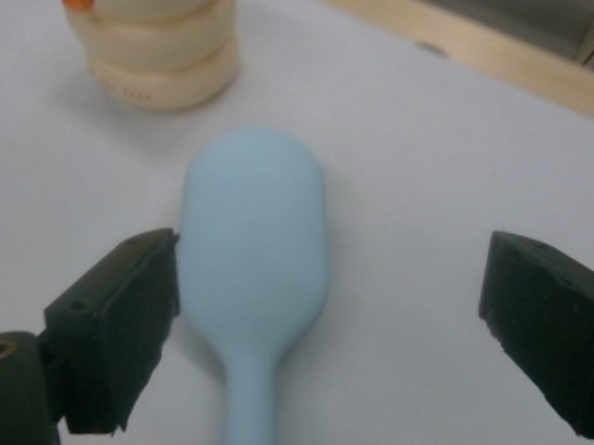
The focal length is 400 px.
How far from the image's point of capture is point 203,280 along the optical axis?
179 mm

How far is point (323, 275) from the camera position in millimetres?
184

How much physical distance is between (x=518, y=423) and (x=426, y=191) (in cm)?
13.3

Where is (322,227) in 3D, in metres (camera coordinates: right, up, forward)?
(0.012, -0.002, 0.198)

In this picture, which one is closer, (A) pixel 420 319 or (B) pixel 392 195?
(A) pixel 420 319

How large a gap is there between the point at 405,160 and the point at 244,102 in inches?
4.69

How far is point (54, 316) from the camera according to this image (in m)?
0.062

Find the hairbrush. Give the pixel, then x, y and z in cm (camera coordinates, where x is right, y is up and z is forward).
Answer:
(257,230), at (-1.8, -0.4, 18.3)

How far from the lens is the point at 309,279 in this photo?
7.02 inches

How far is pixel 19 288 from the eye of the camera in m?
0.207

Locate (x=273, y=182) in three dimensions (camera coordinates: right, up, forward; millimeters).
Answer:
(-11, 19, 196)

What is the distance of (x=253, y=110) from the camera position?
0.928 ft

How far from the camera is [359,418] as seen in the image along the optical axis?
0.606 ft

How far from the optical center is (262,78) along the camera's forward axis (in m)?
0.300

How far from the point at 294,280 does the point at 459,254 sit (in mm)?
110

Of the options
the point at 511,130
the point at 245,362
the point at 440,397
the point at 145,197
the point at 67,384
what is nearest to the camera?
the point at 67,384

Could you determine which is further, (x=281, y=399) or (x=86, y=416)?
(x=281, y=399)

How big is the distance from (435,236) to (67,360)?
0.692 feet
